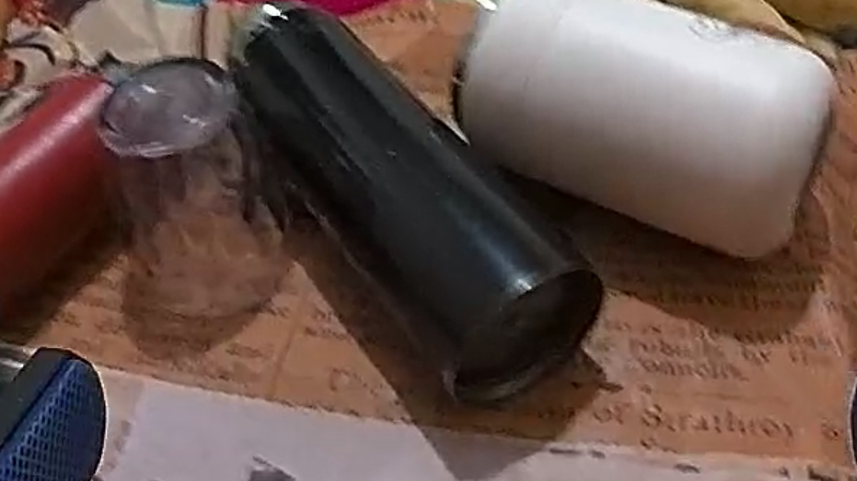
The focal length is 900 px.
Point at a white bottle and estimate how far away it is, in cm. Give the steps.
Location: (638, 106)
Edge pixels: (467, 46), (814, 167)
Size in pixels = √((814 − 467)² + (167 − 46)²) = 367 px
True size ≈ 13.7 cm
Depth = focal length × true size / size in pixels = 900 × 13.7 / 367 = 33.6 cm
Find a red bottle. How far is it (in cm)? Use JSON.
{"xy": [28, 197], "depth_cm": 32.5}
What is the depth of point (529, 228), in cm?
28.6
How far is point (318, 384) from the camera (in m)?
0.31
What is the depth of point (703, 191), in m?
0.31
